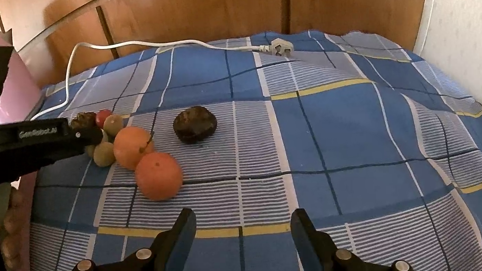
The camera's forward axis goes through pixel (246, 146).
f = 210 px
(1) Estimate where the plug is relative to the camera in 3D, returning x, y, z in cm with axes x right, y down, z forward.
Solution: (5.8, -16.5, 29.1)
